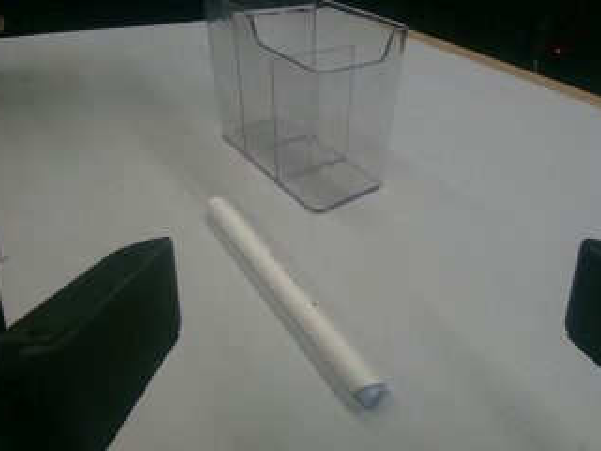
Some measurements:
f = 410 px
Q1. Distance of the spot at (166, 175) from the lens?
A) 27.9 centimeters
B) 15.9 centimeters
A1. A

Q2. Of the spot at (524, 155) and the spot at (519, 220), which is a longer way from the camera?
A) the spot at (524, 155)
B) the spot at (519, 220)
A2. A

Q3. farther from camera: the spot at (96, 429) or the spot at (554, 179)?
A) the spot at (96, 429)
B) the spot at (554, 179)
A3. B

